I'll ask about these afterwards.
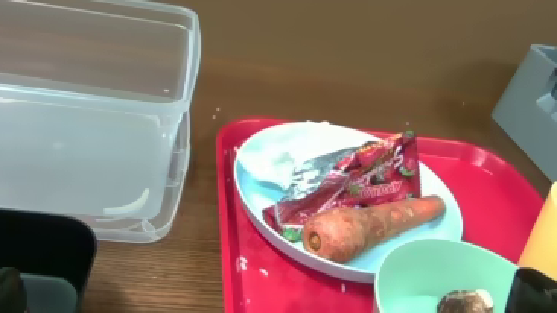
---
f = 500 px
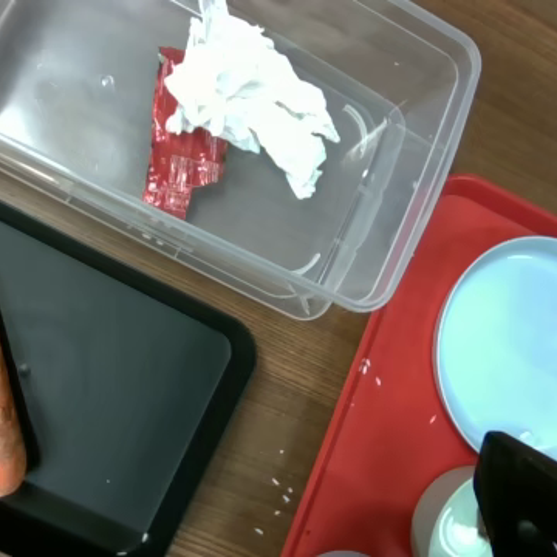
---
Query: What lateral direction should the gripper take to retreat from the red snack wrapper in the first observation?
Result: left
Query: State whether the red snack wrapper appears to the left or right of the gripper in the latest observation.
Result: left
